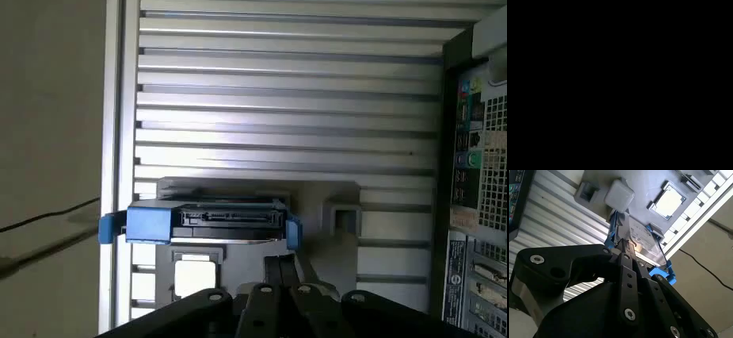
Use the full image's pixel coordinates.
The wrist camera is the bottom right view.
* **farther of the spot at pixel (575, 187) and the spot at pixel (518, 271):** The spot at pixel (575, 187)
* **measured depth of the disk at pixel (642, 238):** 251 mm
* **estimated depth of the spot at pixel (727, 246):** 1312 mm
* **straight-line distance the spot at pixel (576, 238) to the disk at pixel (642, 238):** 195 mm
